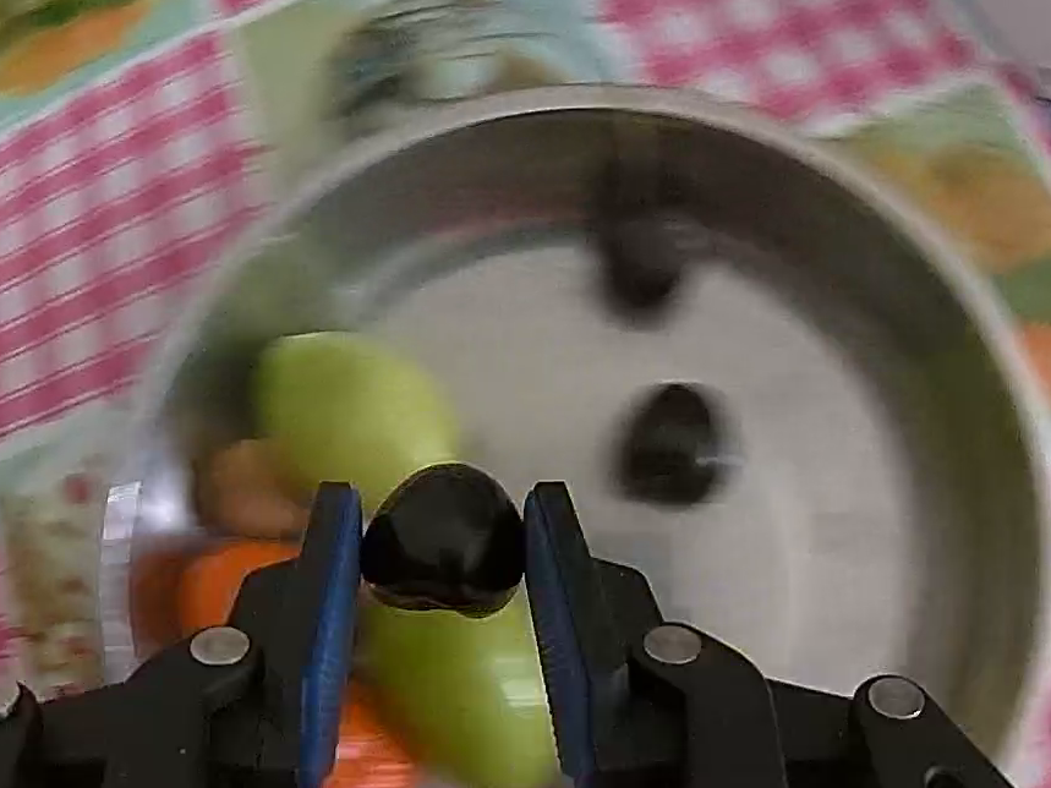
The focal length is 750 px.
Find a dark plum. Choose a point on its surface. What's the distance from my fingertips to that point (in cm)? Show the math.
Where the fingertips would meet: at (440, 519), depth ≈ 12.9 cm
Dark plum: at (441, 537), depth ≈ 10.9 cm
Forward = object depth - fingertip depth = 10.9 - 12.9 = -2.0 cm
Right of the fingertips ≈ 0.0 cm
Down from the fingertips ≈ -0.3 cm
Distance = √(forward² + right² + down²) = √((-2.0)² + 0.0² + (-0.3)²) = 2.0 cm
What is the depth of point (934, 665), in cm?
13.7
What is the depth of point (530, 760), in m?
0.133
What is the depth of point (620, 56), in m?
0.216
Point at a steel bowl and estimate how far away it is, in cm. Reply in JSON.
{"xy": [989, 329], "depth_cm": 13.8}
